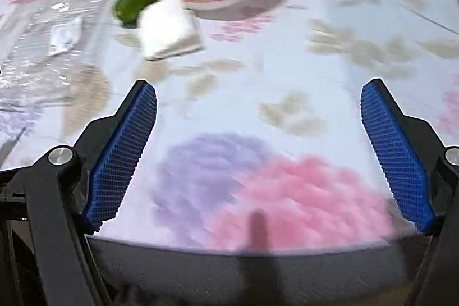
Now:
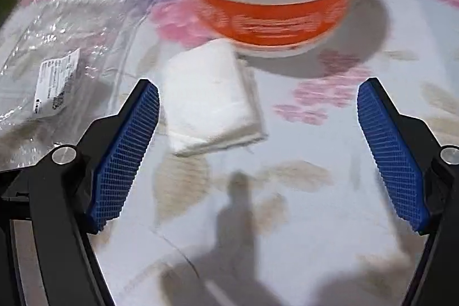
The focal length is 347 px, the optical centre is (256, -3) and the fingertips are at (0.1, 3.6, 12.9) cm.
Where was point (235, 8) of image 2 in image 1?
out of view
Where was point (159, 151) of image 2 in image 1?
[137, 60]
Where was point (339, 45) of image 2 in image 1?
[254, 3]
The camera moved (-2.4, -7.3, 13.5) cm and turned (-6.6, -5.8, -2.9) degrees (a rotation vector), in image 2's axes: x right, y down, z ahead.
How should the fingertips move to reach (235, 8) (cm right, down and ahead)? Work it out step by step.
Same point in image 1: out of view, so can't triangulate
Depth: about 20.0 cm
Right of the camera = (x - centre x) * depth / focal length = (235 - 256) * 20.0 / 347 = -1.2 cm
Down from the camera = (y - centre y) * depth / focal length = (8 - (-3)) * 20.0 / 347 = 0.6 cm
From the fingertips = (right, down, depth) - fingertips = (-1.2, 0.6, 20.0) - (0.1, 3.6, 12.9) = (-1.3, -3.0, 7.1) cm
If I closed now, would that point be between the fingertips? no
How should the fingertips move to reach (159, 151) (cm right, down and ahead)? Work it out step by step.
Same point in image 1: (137, 60)
Lens distortion: too large to triangulate
Depth: about 18.2 cm
Right of the camera: about -5.7 cm
Down from the camera: about 9.0 cm
From the fingertips = (right, down, depth) - fingertips = (-5.7, 9.0, 18.2) - (0.1, 3.6, 12.9) = (-5.8, 5.4, 5.3) cm
If I closed now, would that point be between the fingertips? no
